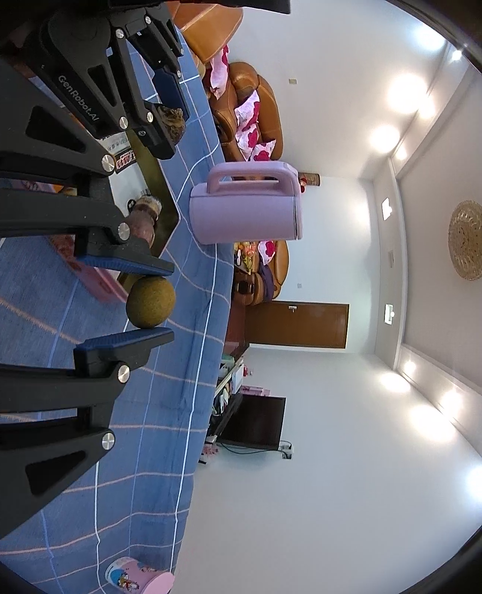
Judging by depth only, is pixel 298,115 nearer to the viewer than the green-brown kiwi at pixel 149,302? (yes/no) No
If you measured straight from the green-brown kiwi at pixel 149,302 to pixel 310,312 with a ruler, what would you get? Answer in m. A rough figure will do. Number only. 4.4
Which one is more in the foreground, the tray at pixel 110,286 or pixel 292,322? tray at pixel 110,286
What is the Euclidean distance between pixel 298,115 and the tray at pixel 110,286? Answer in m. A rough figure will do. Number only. 3.4
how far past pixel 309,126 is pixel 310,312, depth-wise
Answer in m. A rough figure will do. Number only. 1.7
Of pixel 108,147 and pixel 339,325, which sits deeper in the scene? pixel 339,325
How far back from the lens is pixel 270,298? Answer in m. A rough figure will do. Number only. 3.7
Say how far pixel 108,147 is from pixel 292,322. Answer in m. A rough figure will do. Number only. 4.3
